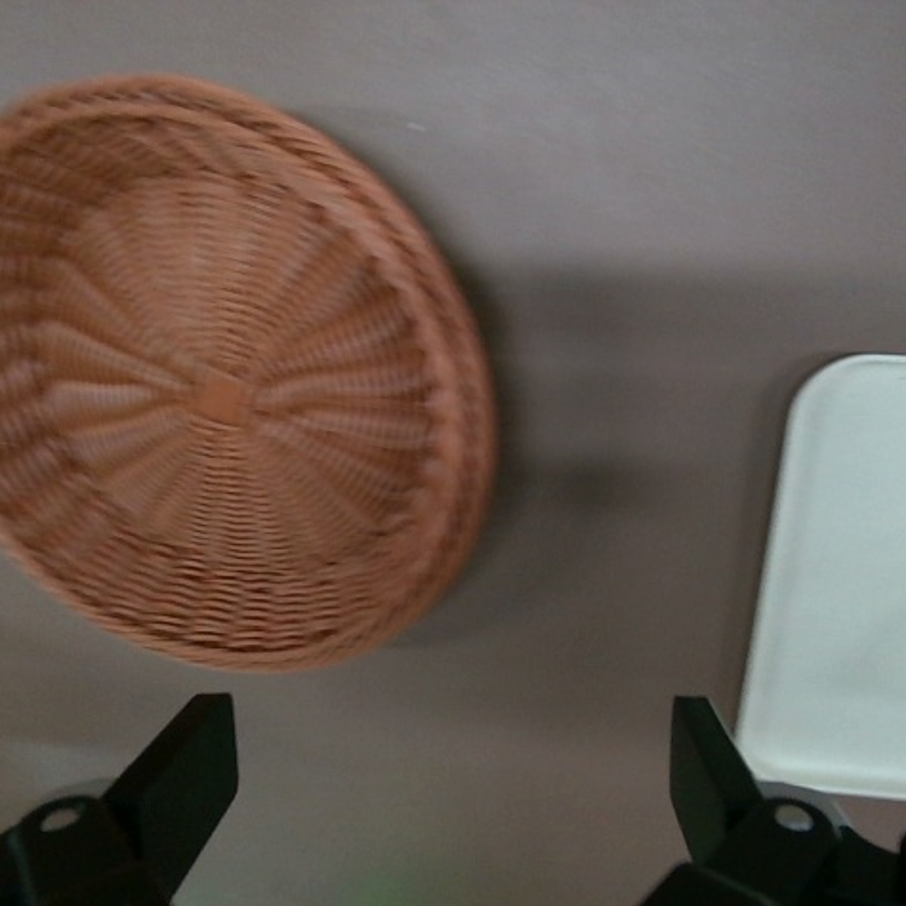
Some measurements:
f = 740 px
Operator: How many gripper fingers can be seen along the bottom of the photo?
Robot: There are two gripper fingers.
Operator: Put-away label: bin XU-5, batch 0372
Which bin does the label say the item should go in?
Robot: The label says it should go in bin XU-5.
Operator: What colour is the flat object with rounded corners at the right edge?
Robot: White
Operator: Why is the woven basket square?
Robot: It isn't square; it's round.
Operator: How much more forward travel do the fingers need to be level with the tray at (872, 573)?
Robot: 22.4 cm.
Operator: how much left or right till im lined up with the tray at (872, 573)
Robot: 20.4 cm to the right.
